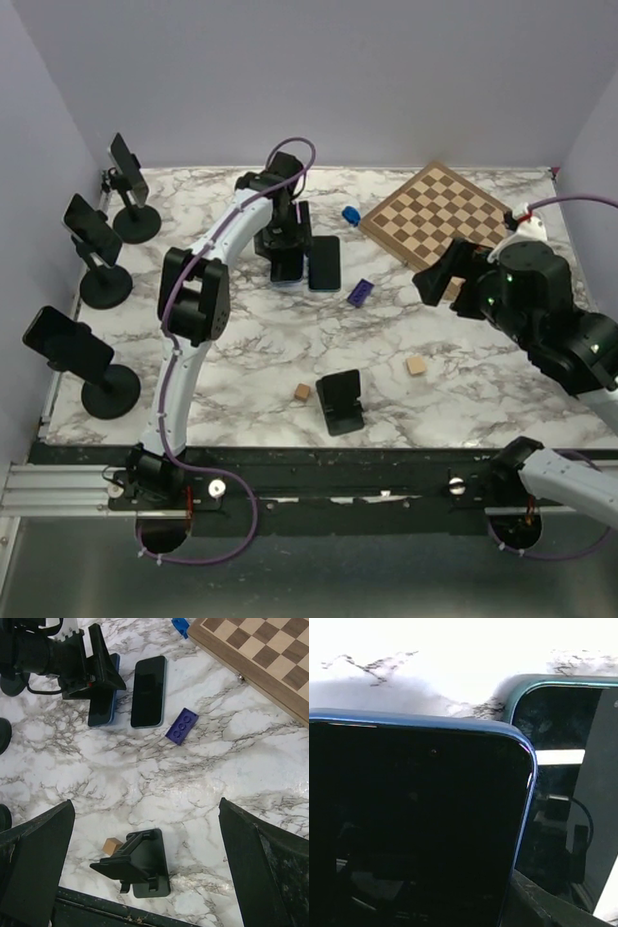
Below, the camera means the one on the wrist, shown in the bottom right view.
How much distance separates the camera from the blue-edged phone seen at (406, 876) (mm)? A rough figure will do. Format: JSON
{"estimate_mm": 124}
